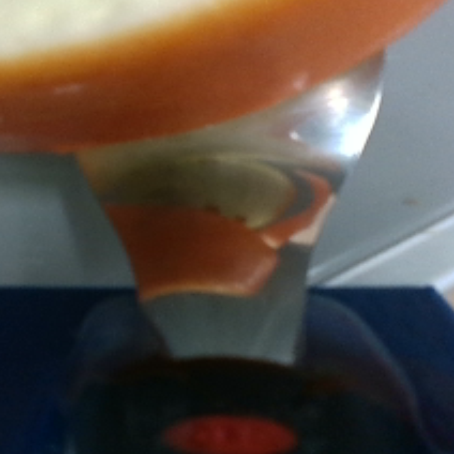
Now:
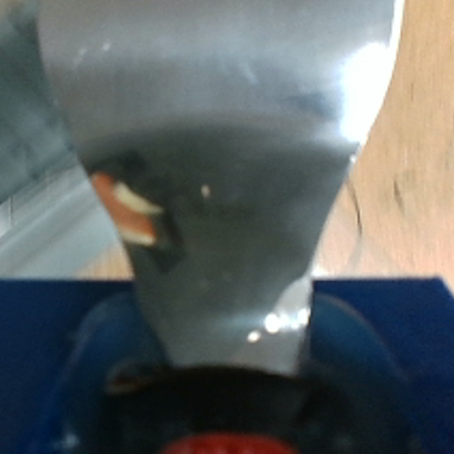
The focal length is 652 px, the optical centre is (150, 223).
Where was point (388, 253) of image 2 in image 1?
out of view
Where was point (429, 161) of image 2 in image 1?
out of view
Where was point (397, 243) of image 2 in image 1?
out of view
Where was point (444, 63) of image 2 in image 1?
out of view
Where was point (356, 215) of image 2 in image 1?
out of view
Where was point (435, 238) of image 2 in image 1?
out of view
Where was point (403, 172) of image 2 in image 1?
out of view
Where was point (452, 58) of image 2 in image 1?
out of view
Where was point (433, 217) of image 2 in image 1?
out of view
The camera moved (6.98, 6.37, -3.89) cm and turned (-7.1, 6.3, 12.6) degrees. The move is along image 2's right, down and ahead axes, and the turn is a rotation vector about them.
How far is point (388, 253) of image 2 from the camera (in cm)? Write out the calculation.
Match in image 1: out of view, so can't triangulate
Depth by eye ~ 37.0 cm
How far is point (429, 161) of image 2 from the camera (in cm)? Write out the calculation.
Match in image 1: out of view, so can't triangulate
Depth by eye ~ 37.3 cm
